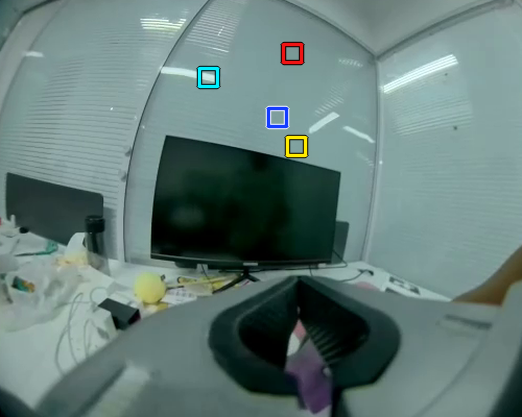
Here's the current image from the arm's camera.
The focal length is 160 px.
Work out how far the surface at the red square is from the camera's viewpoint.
63.0 cm

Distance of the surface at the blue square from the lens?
66.2 cm

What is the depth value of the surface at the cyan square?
56.3 cm

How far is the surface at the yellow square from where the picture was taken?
70.4 cm

